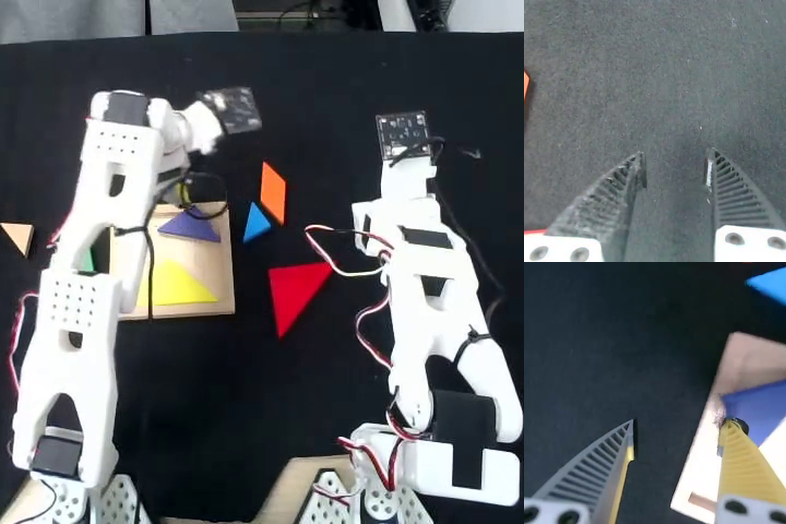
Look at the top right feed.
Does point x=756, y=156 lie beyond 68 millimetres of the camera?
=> yes
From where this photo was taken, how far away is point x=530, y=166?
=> 161 millimetres
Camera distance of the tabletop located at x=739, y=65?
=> 180 millimetres
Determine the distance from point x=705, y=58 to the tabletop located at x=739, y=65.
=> 26 millimetres
